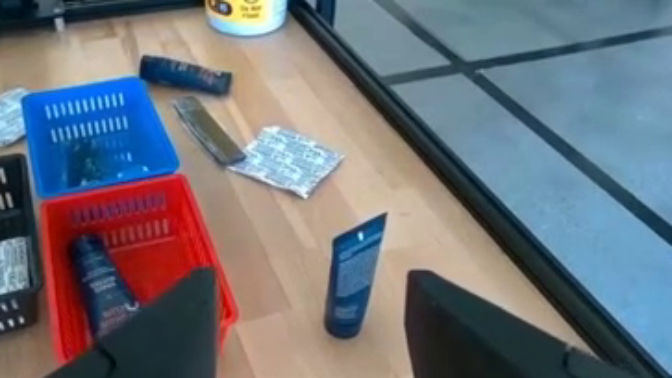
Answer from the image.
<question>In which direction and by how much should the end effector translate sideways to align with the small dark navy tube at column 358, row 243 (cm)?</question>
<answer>5.0 cm right</answer>
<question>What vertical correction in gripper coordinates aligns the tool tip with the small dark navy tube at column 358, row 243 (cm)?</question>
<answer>10.9 cm down</answer>
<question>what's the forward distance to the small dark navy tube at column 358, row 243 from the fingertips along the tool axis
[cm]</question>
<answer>25.1 cm</answer>
